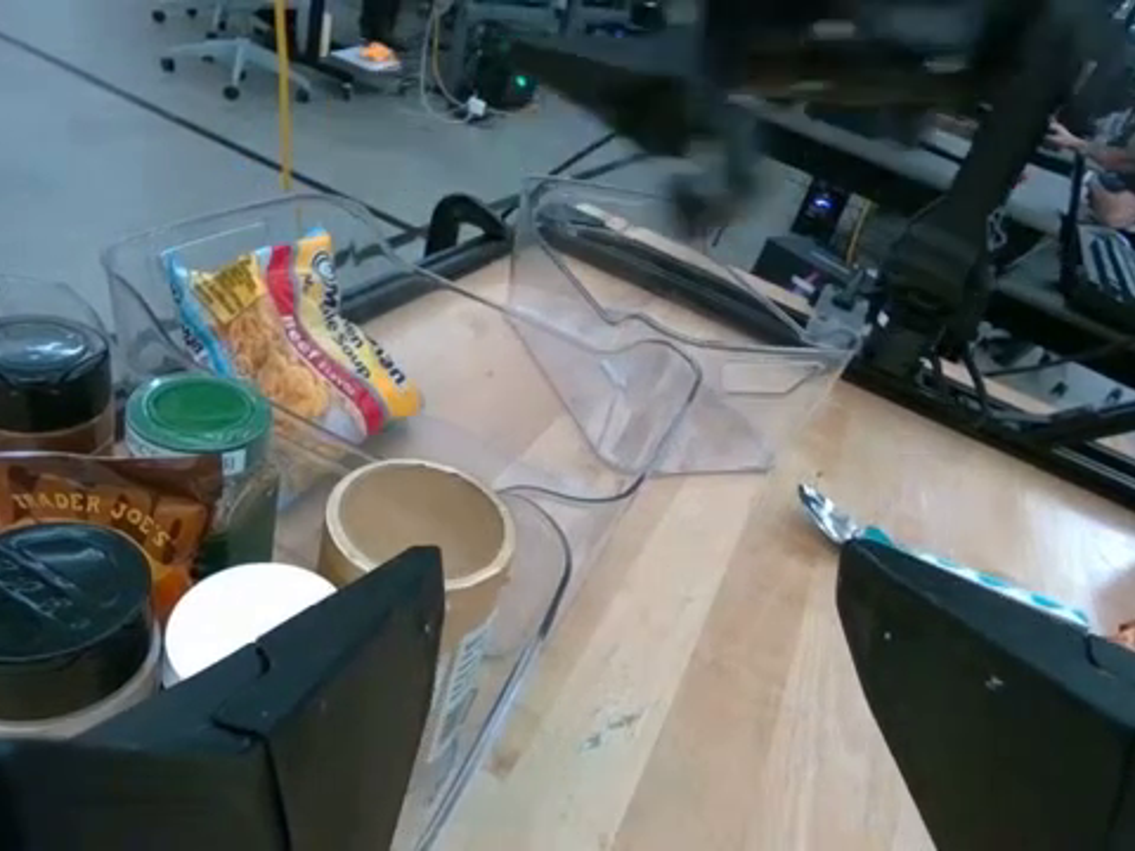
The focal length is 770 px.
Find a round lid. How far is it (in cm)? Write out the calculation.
Location: (41, 611)
Endpoints: (29, 529), (55, 713)
Span in pixels = sqrt((55 - 29)^2 + (713 - 529)^2) = 186 px
Physical span: about 4.6 cm
Distance = focal length * physical span / span in pixels = 770 * 4.6 / 186 = 19.0 cm
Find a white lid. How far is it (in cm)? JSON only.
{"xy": [244, 599], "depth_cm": 19.4}
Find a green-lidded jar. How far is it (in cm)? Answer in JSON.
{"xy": [197, 414], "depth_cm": 24.4}
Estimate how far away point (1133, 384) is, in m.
0.88
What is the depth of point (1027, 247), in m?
1.02
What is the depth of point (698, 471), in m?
0.52
